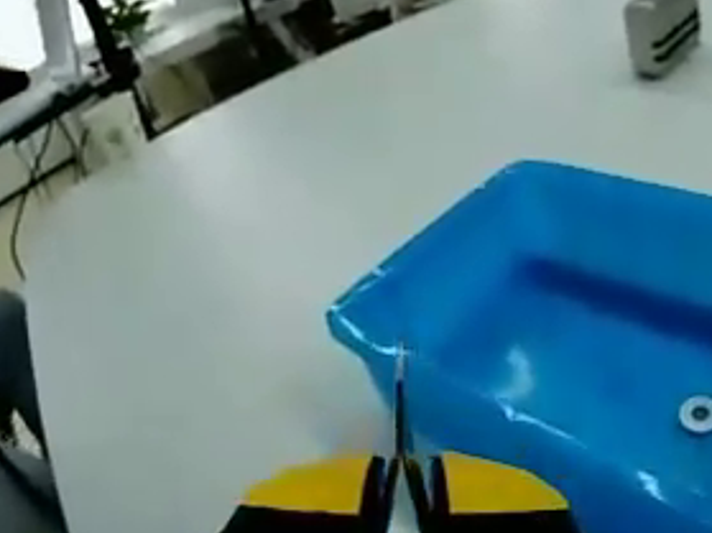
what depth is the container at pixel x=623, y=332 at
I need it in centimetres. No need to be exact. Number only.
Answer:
20
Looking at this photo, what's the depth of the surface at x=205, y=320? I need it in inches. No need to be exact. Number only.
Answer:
12
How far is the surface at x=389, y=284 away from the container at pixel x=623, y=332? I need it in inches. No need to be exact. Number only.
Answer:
4
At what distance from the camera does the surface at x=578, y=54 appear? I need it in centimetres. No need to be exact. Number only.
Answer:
47
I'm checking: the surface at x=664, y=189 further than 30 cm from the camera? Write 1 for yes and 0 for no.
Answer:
0
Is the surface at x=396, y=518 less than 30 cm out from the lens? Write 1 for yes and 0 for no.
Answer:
1
